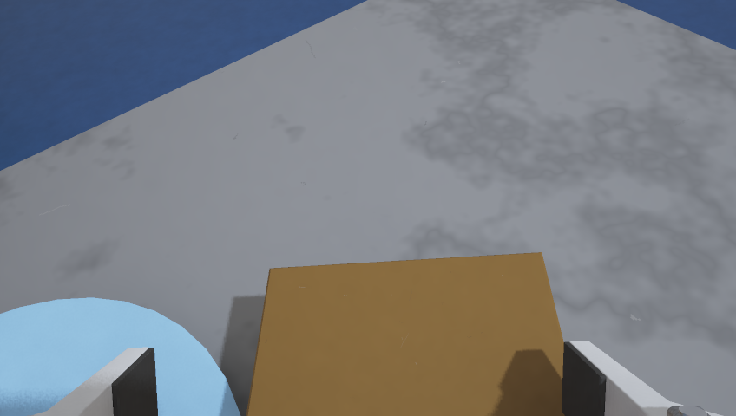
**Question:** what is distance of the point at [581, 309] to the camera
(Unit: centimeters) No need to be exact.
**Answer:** approximately 22 cm

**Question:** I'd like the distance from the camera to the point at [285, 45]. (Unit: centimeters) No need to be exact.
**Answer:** approximately 37 cm

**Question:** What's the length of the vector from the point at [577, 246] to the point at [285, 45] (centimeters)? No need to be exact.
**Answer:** approximately 24 cm

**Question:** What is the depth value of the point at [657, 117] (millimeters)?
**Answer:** approximately 285 mm

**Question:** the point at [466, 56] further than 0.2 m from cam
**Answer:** yes

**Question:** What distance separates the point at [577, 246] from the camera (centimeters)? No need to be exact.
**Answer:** approximately 24 cm

